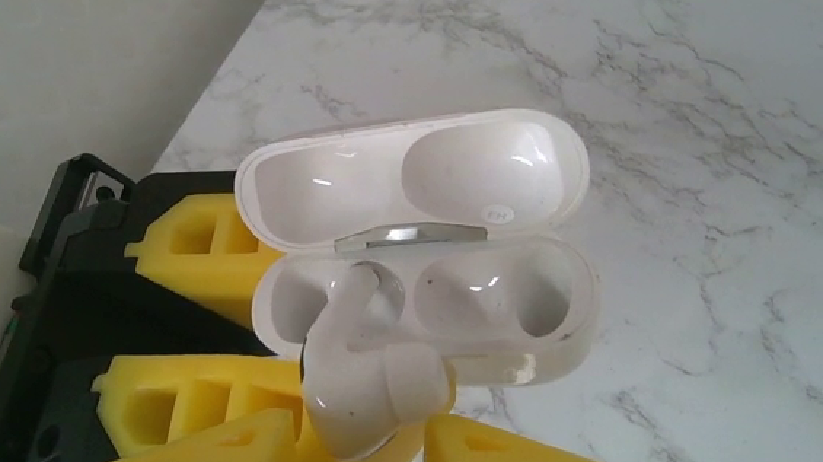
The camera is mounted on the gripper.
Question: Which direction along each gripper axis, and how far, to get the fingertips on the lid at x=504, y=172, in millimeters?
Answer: Move the gripper 23mm to the right, 39mm up and 18mm forward.

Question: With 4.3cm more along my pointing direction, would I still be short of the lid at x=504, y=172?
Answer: No

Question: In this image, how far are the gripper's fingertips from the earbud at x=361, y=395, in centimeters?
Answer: 1.4cm.

